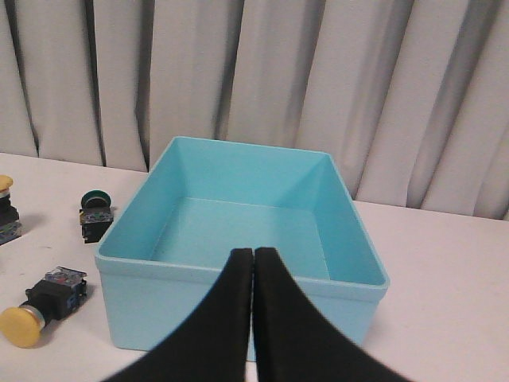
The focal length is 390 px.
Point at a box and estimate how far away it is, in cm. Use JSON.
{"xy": [212, 198], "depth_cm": 61.1}
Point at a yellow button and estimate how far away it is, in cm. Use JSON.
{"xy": [18, 322], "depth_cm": 33.2}
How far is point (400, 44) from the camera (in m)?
0.578
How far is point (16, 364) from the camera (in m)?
0.325
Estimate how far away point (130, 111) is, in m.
0.652
